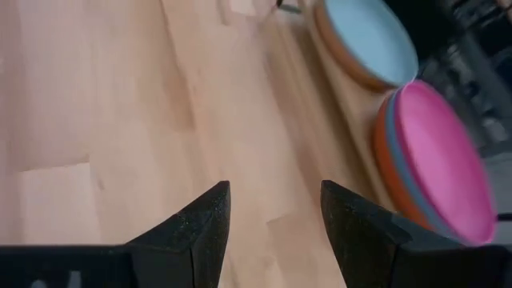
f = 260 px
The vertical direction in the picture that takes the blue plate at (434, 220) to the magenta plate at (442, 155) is up.
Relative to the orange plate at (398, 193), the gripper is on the left.
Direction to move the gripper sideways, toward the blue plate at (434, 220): right.
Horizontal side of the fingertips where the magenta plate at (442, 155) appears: right
